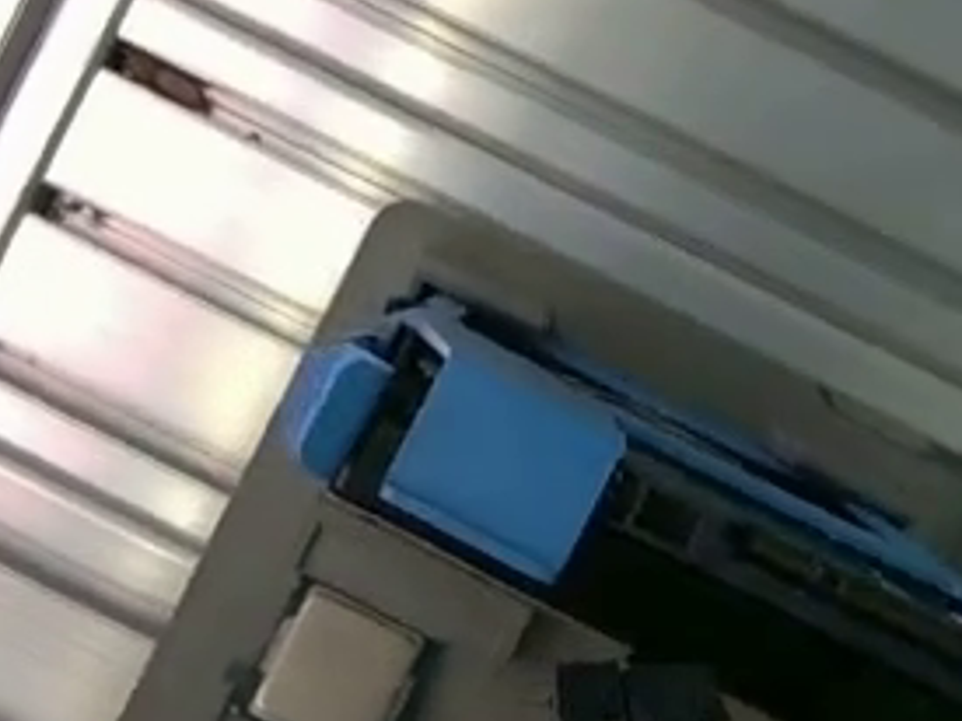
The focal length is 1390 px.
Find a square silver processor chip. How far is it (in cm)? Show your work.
Pixel: (341, 666)
Opposite edges: (275, 645), (400, 707)
Size in pixels = √((400 - 275)² + (707 - 645)²) = 140 px
Physical size ≈ 3.2 cm
Distance = focal length · physical size / size in pixels = 1390 · 3.2 / 140 = 31.8 cm
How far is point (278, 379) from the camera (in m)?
0.34
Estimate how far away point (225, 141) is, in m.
0.34
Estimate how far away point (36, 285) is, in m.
0.34
